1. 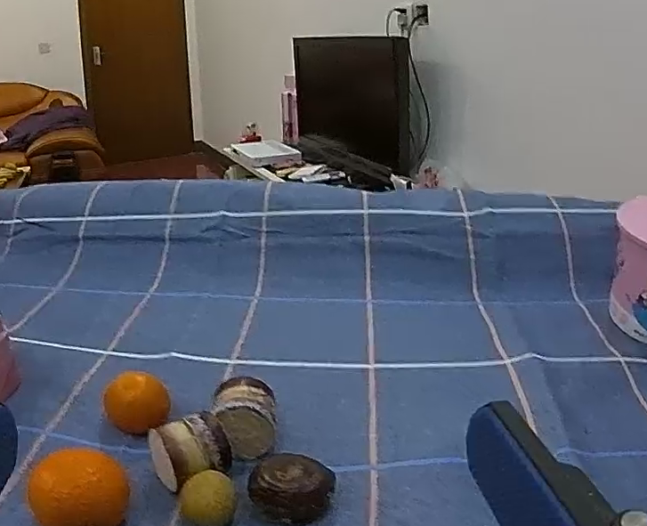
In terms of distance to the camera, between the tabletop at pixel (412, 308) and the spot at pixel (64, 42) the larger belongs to the spot at pixel (64, 42).
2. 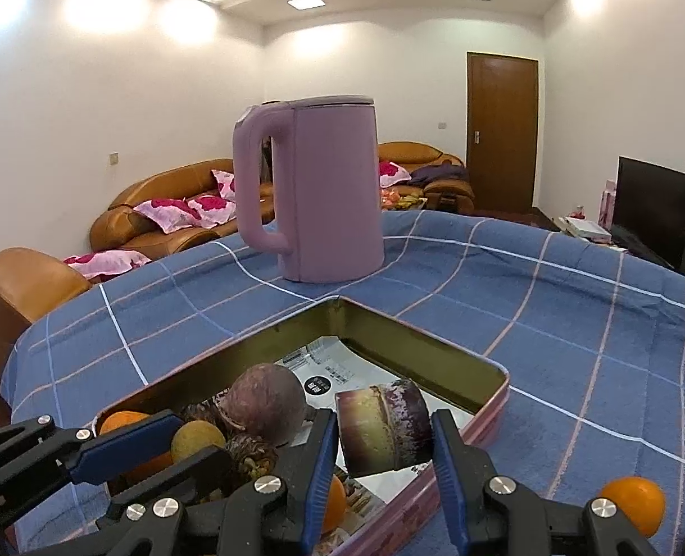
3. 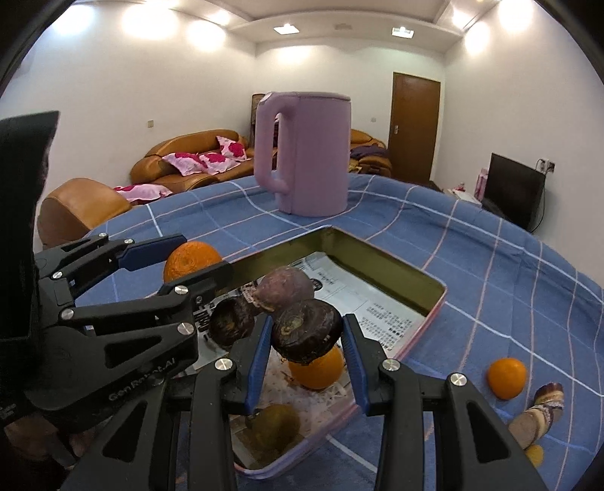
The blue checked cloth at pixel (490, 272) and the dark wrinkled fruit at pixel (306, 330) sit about 309 mm from each other.
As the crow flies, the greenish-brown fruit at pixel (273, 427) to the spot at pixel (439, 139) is 4646 mm.
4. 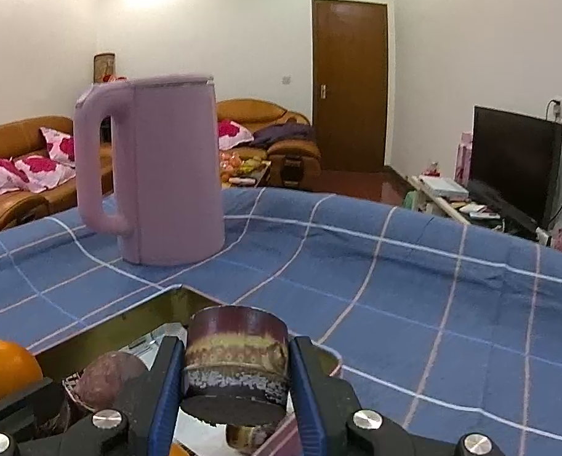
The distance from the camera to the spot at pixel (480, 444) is 64 mm.
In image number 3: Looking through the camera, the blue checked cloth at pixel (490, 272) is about 256 mm away.
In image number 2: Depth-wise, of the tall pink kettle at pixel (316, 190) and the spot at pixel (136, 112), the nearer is the tall pink kettle at pixel (316, 190).
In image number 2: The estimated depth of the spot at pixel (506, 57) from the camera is 3262 mm.
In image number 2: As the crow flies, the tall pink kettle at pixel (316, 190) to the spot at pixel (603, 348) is 329 mm.
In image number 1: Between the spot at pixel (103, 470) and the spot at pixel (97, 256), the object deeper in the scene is the spot at pixel (97, 256).
